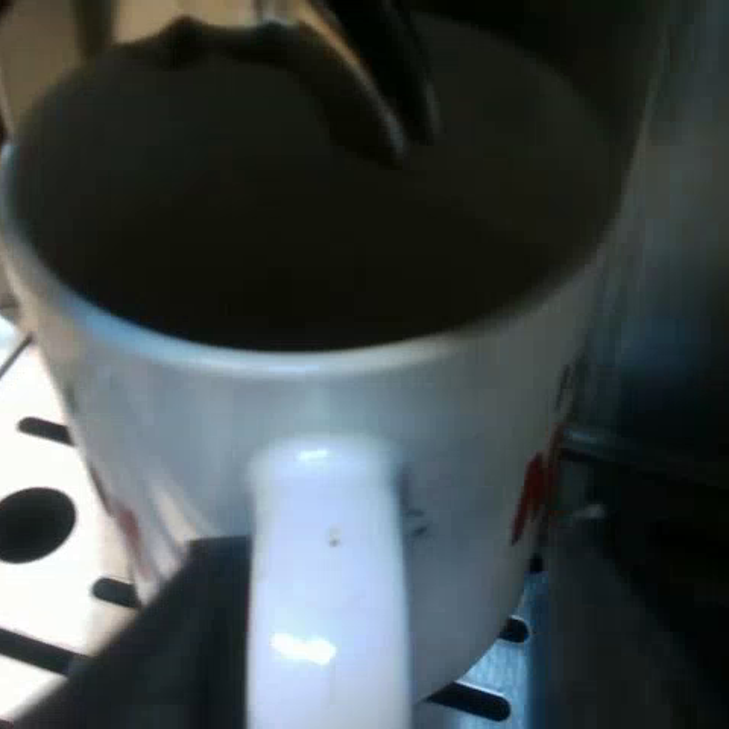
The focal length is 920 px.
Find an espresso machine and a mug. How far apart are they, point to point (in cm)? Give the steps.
Espresso machine: pixel (700, 467), depth ≈ 20.6 cm
Mug: pixel (359, 403), depth ≈ 10.4 cm
Difference across the image ≈ 7.4 cm
Depth difference = 20.6 - 10.4 = 10.2 cm
Distance = sqrt(difference across the image^2 + depth difference^2) = sqrt(7.4^2 + 10.2^2) = 12.6 cm
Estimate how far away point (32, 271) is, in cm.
10.8
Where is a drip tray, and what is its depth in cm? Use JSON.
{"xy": [11, 588], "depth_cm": 18.7}
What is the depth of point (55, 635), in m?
0.18
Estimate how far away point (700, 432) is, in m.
0.20
